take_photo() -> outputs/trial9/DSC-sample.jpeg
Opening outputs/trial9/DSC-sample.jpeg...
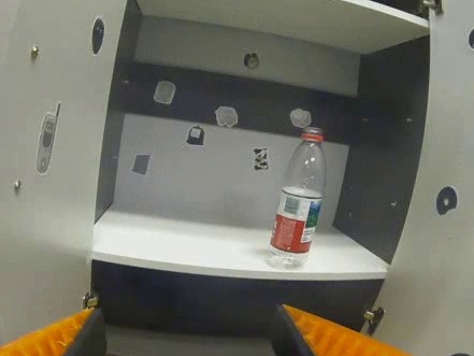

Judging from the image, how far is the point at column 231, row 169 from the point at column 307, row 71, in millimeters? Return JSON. {"estimate_mm": 298}
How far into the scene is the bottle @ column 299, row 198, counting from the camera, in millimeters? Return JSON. {"estimate_mm": 459}
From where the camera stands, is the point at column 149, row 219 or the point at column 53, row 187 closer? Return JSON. {"estimate": "point at column 53, row 187"}
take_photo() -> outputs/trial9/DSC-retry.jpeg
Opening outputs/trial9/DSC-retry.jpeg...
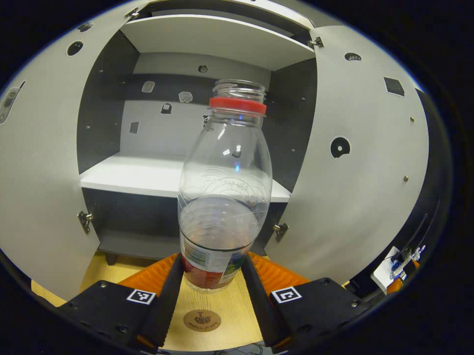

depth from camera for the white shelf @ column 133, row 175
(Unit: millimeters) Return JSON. {"estimate_mm": 277}
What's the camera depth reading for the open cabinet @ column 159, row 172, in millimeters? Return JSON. {"estimate_mm": 325}
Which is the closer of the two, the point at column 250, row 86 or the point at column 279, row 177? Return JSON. {"estimate": "point at column 250, row 86"}
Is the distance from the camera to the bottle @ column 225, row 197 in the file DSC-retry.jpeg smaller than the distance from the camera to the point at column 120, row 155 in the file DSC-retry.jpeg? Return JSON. {"estimate": true}
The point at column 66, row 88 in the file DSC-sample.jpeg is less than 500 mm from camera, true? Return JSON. {"estimate": true}
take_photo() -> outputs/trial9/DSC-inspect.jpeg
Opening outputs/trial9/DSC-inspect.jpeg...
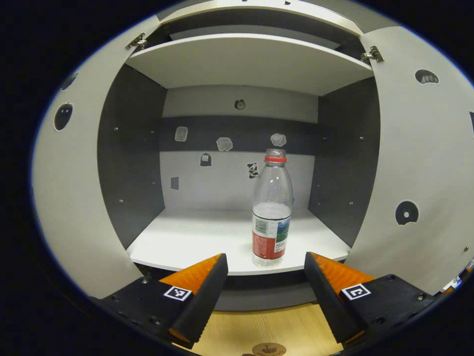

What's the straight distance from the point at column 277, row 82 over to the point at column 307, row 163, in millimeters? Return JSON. {"estimate_mm": 305}
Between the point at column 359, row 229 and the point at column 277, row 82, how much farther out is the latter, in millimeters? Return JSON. {"estimate_mm": 131}
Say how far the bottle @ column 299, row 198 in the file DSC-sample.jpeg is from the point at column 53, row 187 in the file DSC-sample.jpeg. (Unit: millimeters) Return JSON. {"estimate_mm": 313}
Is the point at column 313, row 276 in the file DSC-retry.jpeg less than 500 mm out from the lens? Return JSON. {"estimate": true}
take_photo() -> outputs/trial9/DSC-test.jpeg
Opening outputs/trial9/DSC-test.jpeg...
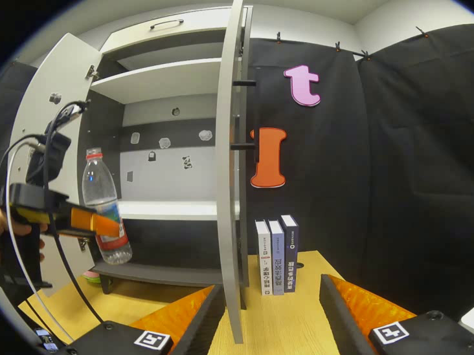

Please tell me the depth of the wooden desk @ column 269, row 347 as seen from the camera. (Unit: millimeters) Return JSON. {"estimate_mm": 333}
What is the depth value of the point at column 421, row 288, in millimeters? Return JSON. {"estimate_mm": 528}
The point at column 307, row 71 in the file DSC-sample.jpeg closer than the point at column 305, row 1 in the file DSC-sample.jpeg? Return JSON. {"estimate": false}
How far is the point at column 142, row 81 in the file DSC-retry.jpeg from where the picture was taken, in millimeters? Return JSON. {"estimate_mm": 368}
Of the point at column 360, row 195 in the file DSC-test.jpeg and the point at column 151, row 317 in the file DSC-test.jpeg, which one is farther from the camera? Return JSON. {"estimate": "point at column 360, row 195 in the file DSC-test.jpeg"}
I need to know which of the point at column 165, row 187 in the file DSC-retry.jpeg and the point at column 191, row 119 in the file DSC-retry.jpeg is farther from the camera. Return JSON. {"estimate": "point at column 191, row 119 in the file DSC-retry.jpeg"}
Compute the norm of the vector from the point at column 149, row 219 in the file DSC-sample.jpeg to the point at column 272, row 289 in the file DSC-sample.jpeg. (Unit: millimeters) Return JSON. {"estimate_mm": 322}
